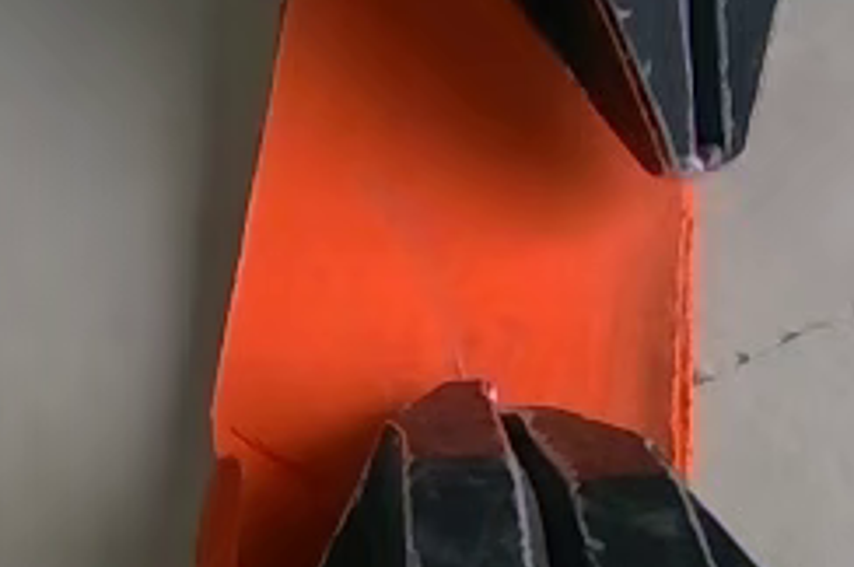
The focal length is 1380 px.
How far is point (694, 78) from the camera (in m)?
0.105
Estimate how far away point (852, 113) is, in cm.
12.4
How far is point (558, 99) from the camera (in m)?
0.123
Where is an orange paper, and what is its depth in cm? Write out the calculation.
Position in the image: (456, 222)
Endpoints: (244, 264), (689, 337)
Size in the image = sqrt((689 - 244)^2 + (337 - 264)^2) = 451 px
Actual size: about 3.7 cm
Depth = focal length * actual size / size in the image = 1380 * 3.7 / 451 = 11.3 cm
